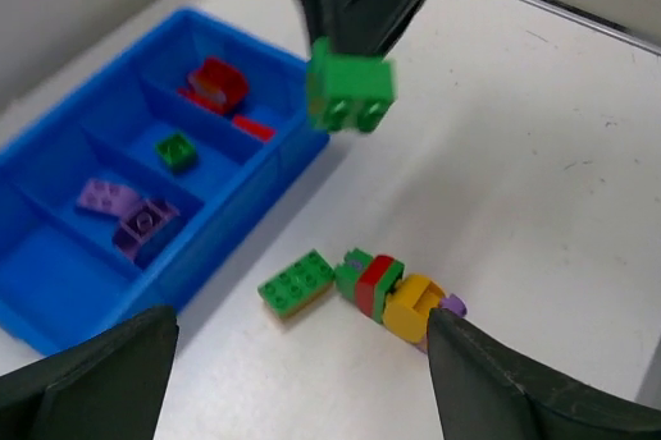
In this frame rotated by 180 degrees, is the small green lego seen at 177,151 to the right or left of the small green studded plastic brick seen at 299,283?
Right
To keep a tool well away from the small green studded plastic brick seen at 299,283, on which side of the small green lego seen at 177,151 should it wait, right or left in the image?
Left
